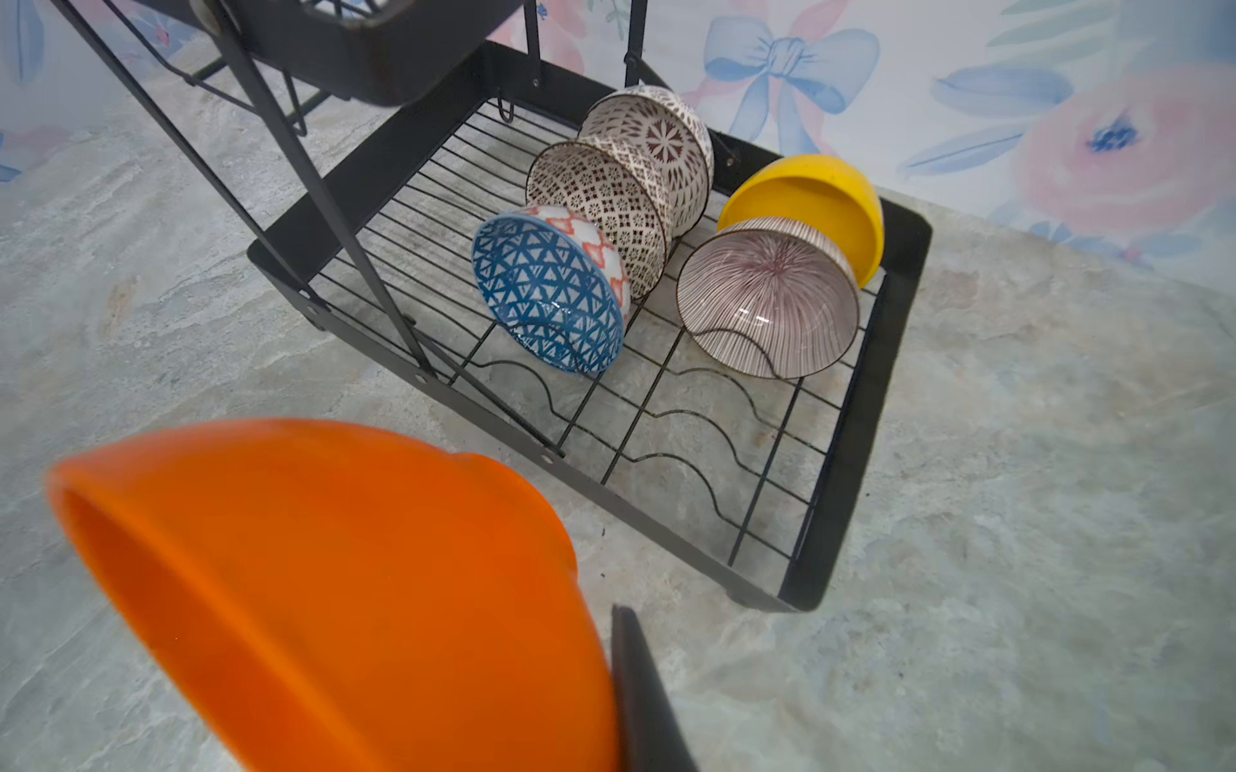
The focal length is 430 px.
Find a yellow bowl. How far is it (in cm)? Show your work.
Position in the image: (808, 188)
Opposite edges: (747, 181), (884, 236)
Span in pixels = sqrt((884 - 747)^2 + (236 - 181)^2) = 148 px
True span: about 9.1 cm
Depth = focal length * true span / span in pixels = 430 * 9.1 / 148 = 26.4 cm
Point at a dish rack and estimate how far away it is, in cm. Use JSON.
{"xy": [723, 459], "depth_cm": 31.1}
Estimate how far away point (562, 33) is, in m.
0.443
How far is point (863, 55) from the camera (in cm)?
35.6
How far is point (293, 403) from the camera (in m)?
0.327
